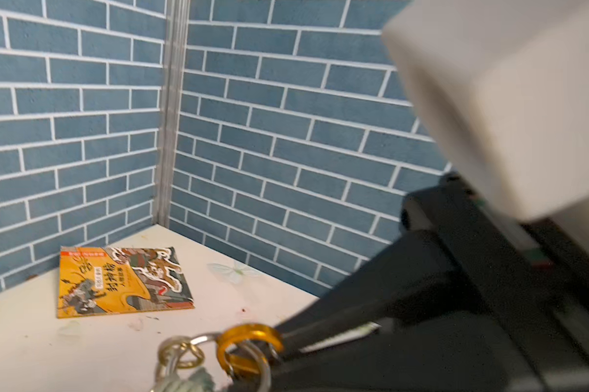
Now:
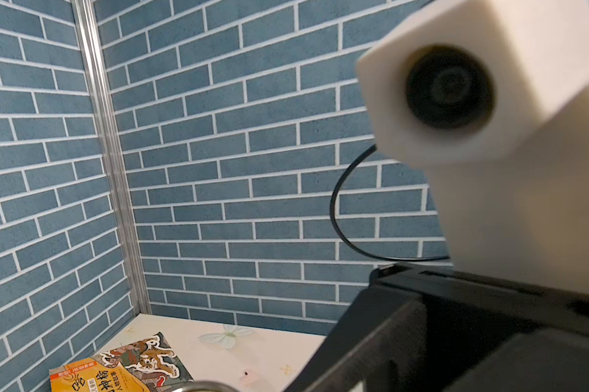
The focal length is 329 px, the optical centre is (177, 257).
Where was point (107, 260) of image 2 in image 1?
[140, 160]
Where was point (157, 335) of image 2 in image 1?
[169, 249]
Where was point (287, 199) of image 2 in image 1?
[344, 154]
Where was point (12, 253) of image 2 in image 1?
[50, 118]
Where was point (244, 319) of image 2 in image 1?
[256, 261]
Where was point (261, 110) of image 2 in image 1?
[355, 42]
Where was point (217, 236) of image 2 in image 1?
[257, 170]
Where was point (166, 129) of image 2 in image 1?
[242, 33]
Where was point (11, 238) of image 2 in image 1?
[52, 102]
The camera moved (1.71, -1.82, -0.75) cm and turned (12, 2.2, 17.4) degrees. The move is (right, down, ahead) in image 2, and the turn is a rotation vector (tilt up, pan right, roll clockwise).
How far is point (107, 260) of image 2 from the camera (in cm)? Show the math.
Match in image 1: (140, 160)
Lens distortion: small, but non-square pixels can throw off triangulation
Estimated depth ≈ 79.9 cm
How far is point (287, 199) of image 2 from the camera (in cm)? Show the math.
Match in image 1: (344, 154)
Lens distortion: small, but non-square pixels can throw off triangulation
Estimated depth ≈ 63.0 cm
